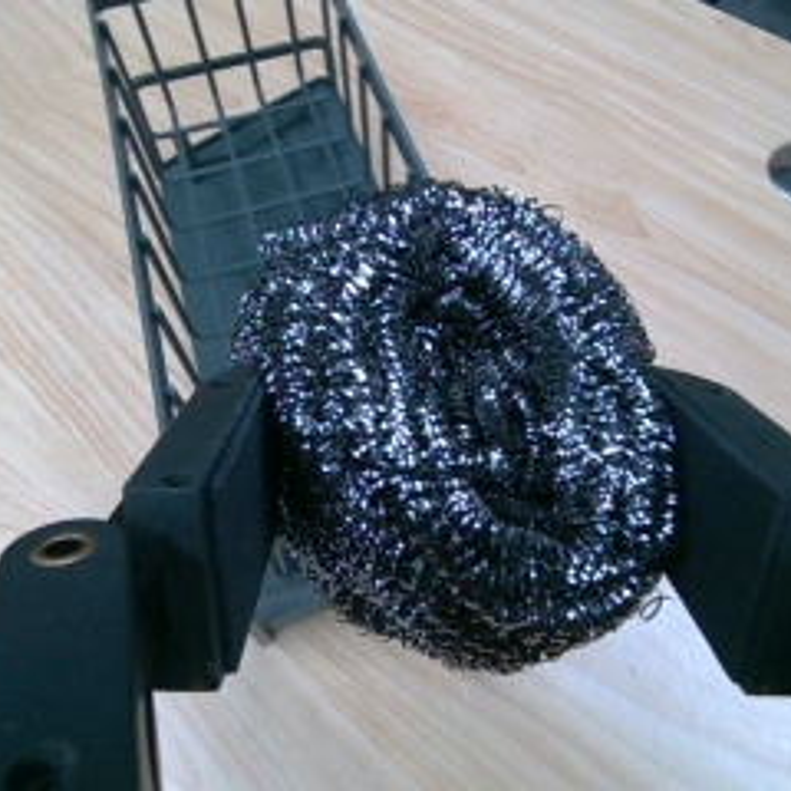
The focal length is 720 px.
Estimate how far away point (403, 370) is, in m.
0.088
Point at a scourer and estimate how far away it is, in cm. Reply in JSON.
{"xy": [443, 337], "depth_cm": 9.3}
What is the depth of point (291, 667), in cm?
24.6
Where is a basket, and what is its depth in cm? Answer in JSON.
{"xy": [258, 130], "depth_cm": 32.8}
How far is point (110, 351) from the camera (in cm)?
31.0
